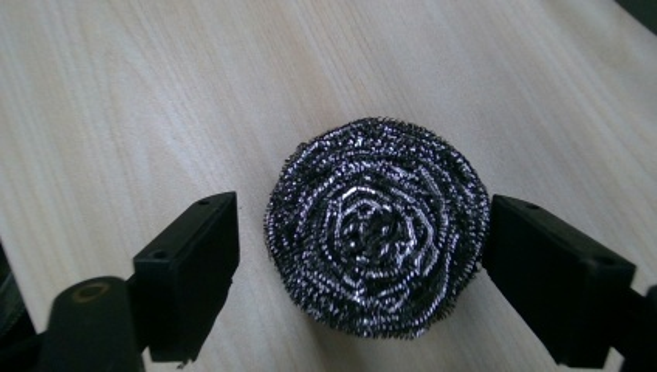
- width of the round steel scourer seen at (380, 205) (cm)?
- 5.8 cm
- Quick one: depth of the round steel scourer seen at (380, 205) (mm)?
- 85 mm
